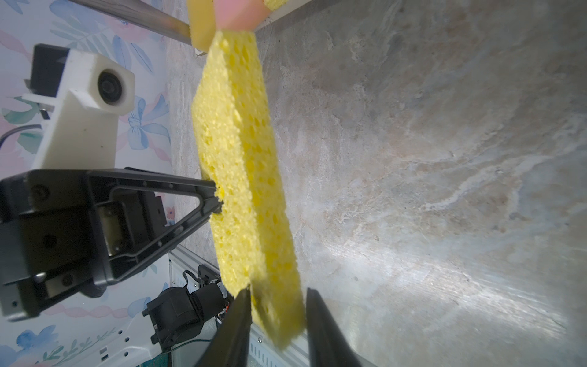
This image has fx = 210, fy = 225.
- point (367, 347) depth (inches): 10.3
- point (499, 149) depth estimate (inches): 6.8
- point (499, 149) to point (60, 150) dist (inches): 12.9
